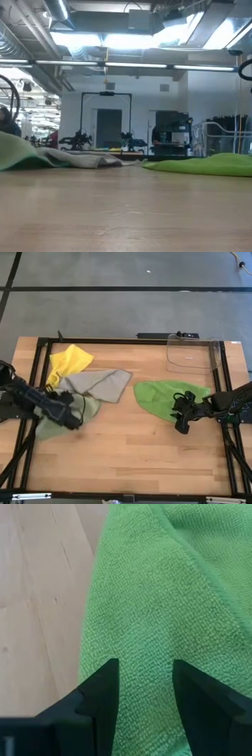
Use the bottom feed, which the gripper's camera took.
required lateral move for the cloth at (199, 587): right
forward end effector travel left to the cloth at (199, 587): 25 mm
